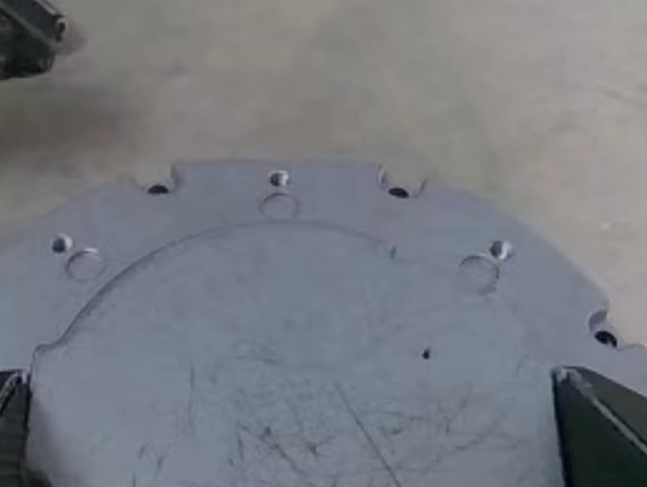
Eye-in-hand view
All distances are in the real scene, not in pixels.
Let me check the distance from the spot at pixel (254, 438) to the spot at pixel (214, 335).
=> 13mm
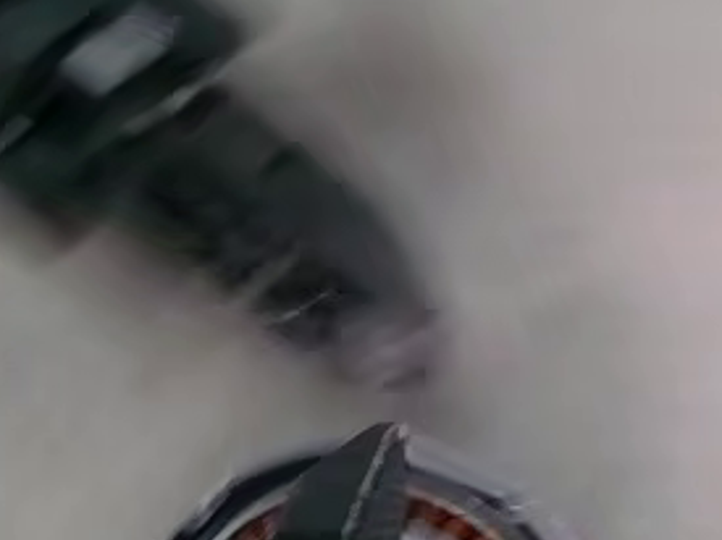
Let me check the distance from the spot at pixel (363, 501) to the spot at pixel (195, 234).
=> 148mm
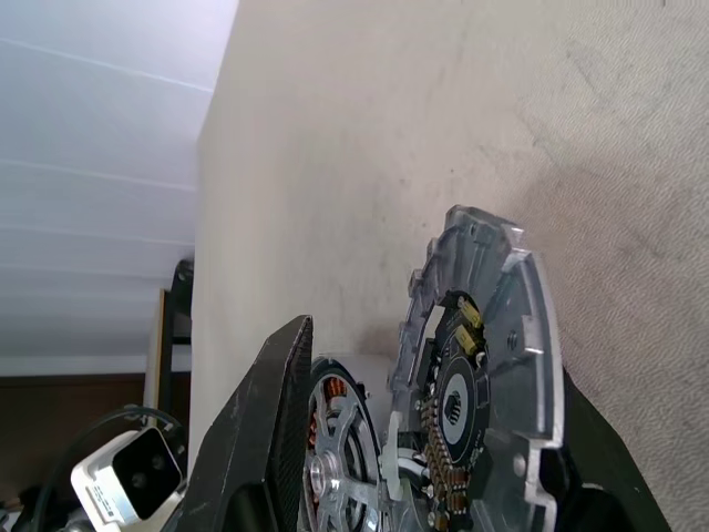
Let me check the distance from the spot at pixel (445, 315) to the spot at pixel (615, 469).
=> 46mm
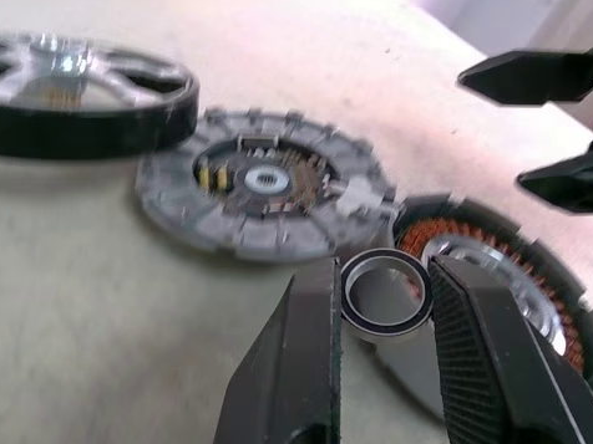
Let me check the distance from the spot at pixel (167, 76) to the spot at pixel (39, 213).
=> 66mm
